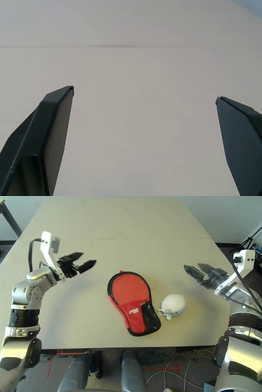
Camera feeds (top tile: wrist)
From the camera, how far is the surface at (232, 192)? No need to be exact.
Maybe 27 cm.

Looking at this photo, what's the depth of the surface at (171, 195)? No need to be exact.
The surface at (171, 195) sits about 26 cm away.

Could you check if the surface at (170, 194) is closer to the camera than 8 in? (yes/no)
No.

